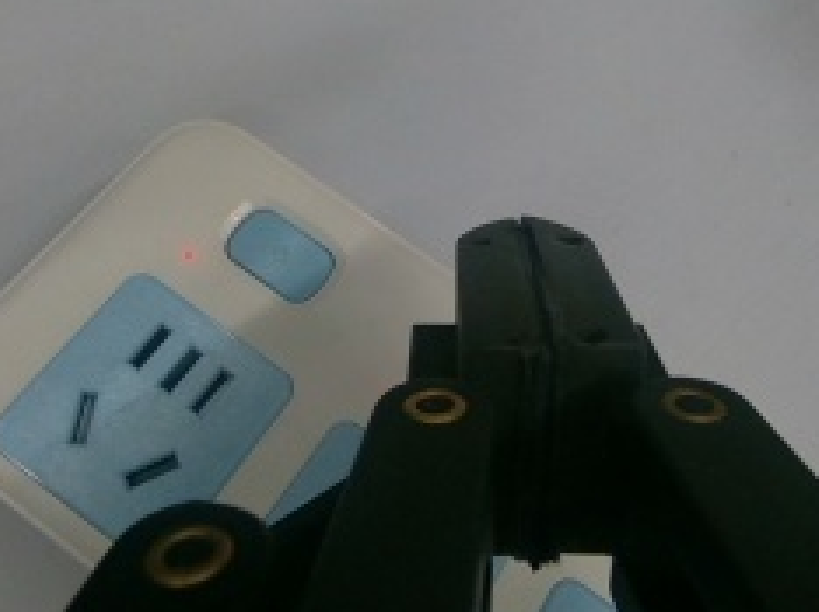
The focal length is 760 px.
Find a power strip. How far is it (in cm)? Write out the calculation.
Position in the image: (173, 368)
Endpoints: (46, 530), (330, 189)
Size in the image = sqrt((330 - 46)^2 + (530 - 189)^2) = 444 px
Actual size ≈ 6.9 cm
Depth = focal length * actual size / size in the image = 760 * 6.9 / 444 = 11.8 cm
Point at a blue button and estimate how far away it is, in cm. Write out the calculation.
Position in the image: (285, 260)
Endpoints: (239, 224), (320, 285)
Size in the image = sqrt((320 - 239)^2 + (285 - 224)^2) = 101 px
Actual size ≈ 1.8 cm
Depth = focal length * actual size / size in the image = 760 * 1.8 / 101 = 13.5 cm
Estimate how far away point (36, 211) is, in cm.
15.7
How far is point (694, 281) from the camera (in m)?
0.172
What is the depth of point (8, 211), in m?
0.156
